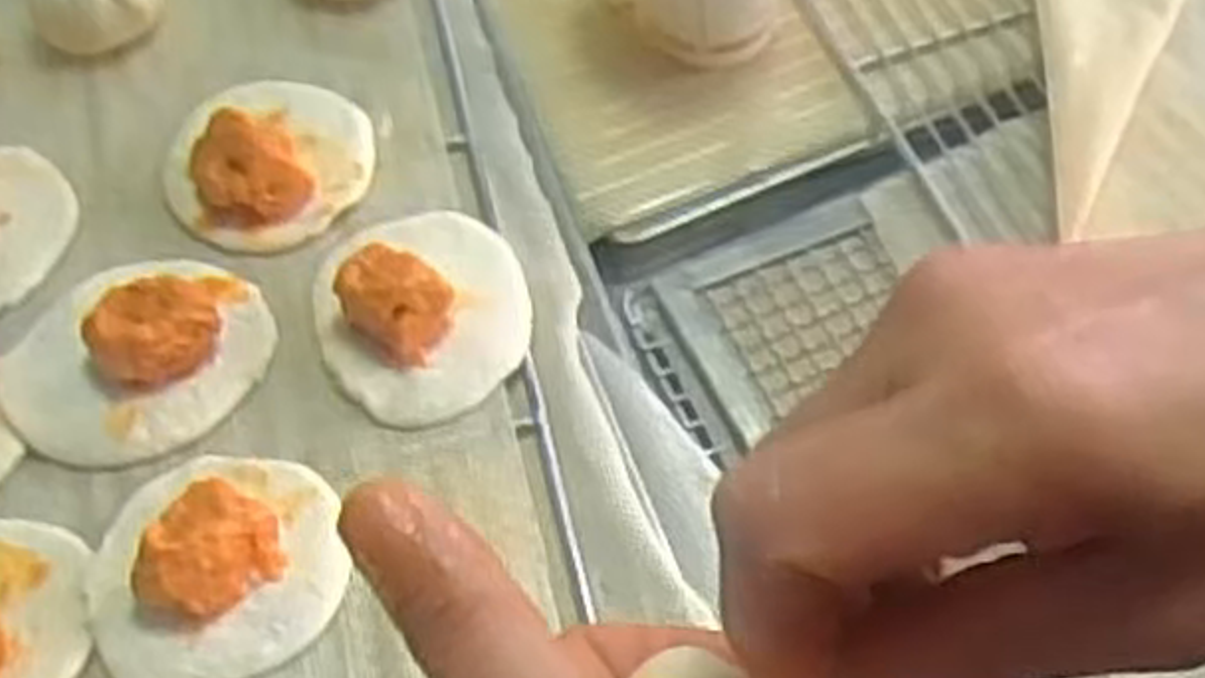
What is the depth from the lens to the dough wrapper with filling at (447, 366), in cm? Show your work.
Edge pixels: (313, 320), (532, 320)
Physical size across the view ≈ 8.3 cm
Apparent size = 532 - 313 = 219 px
Focal length ≈ 1550 px
Distance from the camera = focal length · physical size / apparent size = 1550 · 8.3 / 219 = 58.7 cm
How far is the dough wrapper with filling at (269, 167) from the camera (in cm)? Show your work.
Edge pixels: (165, 167), (376, 167)
Physical size across the view ≈ 8.6 cm
Apparent size = 376 - 165 = 211 px
Distance from the camera = focal length · physical size / apparent size = 1550 · 8.6 / 211 = 63.2 cm
